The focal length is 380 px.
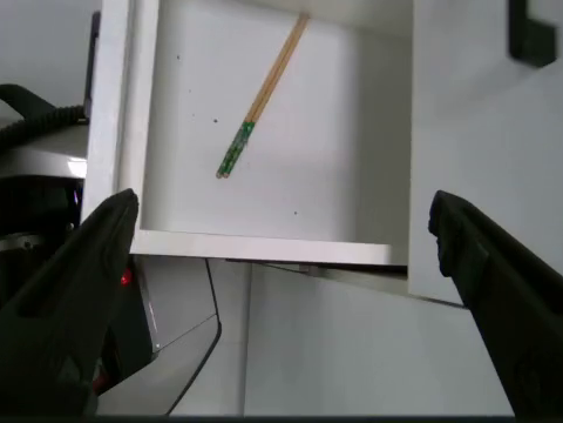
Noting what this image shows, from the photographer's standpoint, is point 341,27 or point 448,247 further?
point 341,27

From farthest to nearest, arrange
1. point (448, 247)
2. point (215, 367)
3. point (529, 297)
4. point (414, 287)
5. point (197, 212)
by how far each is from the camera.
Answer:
point (215, 367) > point (197, 212) > point (414, 287) > point (448, 247) > point (529, 297)

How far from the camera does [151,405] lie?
0.511m

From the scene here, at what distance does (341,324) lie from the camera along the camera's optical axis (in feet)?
1.281

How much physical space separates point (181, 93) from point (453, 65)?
285 millimetres

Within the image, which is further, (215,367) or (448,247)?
(215,367)

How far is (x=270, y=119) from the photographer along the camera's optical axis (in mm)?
456

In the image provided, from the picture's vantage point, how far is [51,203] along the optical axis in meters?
0.515

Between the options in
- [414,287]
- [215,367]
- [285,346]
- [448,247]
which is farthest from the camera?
[215,367]

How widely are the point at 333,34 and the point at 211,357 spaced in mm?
616

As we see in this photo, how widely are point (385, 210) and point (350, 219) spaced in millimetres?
51

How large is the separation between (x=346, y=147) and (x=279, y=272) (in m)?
0.219

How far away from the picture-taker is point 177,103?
42.6 cm

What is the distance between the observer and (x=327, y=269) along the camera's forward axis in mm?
435

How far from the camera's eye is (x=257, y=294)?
0.692 meters

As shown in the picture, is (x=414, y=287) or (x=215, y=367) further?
(x=215, y=367)

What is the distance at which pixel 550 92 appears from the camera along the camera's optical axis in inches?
8.13

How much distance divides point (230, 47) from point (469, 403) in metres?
0.417

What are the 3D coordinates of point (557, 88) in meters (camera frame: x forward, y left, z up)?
(0.203, -0.144, 0.064)

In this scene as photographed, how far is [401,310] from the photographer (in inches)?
11.98

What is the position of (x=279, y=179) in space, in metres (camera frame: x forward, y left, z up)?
(0.455, 0.003, 0.038)

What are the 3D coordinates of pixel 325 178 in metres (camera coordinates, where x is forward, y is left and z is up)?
(0.473, -0.054, 0.041)

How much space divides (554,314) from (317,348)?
39.0 cm
